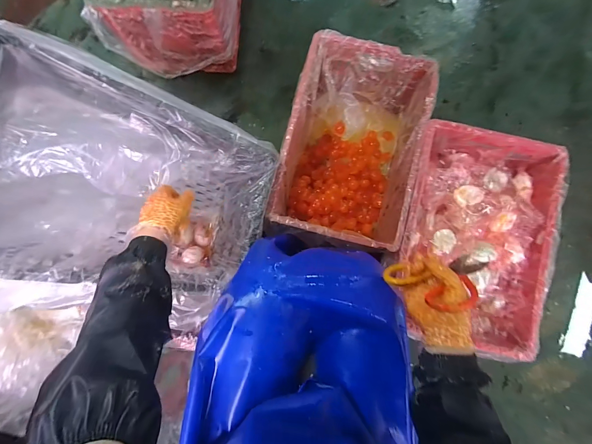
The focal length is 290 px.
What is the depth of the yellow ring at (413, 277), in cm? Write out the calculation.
Edge pixels: (382, 274), (432, 274)
Real size ~ 7.9 cm
Size in the image = 432 - 382 = 50 px
Depth = focal length * real size / size in the image = 290 * 7.9 / 50 = 45.8 cm
